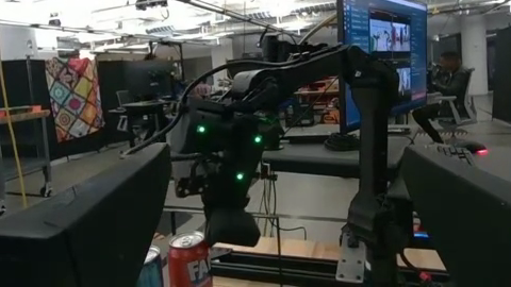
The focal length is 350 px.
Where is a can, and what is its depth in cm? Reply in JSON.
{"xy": [187, 253], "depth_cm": 51.1}
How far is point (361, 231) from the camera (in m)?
0.618
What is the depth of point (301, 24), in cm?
537.2
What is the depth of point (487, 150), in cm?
121.7
